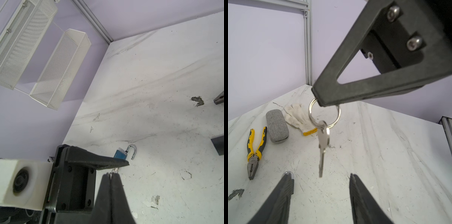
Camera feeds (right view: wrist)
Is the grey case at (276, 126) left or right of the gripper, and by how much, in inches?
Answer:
left by 5.6 inches
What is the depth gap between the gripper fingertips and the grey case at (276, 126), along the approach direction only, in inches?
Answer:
11.3 inches
